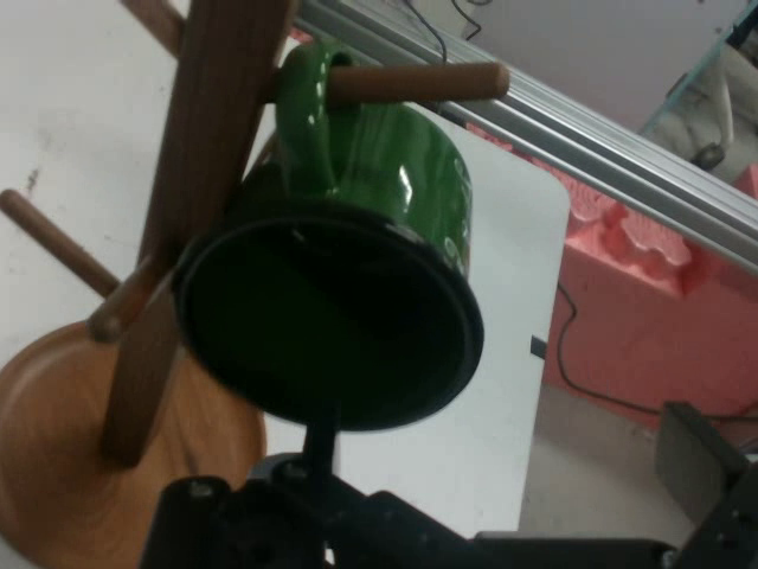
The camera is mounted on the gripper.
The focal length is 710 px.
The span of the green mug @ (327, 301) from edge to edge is 0.079 meters.
